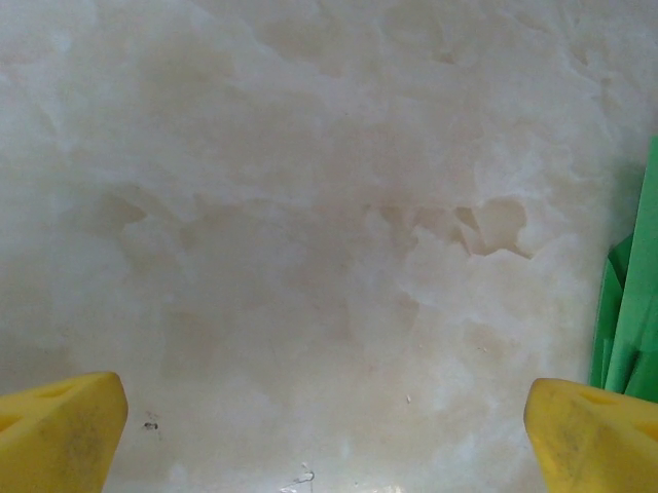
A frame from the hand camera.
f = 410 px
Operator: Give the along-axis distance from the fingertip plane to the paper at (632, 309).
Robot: 0.086 m.
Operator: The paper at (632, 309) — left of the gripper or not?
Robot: No.
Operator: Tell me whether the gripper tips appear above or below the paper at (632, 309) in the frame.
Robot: Below.
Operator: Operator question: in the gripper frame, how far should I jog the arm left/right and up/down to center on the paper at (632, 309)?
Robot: Right 0.142 m, then down 0.034 m.
